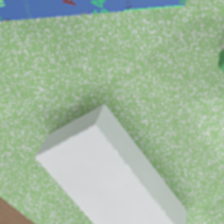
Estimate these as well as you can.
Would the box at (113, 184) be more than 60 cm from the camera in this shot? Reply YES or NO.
NO
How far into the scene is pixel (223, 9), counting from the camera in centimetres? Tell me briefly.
I'd say 33.4 cm.
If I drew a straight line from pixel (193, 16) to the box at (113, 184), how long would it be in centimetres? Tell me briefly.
12.1 cm
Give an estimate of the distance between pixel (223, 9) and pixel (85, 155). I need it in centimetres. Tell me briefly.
The distance is about 12.7 cm.
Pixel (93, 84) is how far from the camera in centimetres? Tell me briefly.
Close to 37.5 cm.
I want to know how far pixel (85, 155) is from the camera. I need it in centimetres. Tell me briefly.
It's about 36.6 cm away.
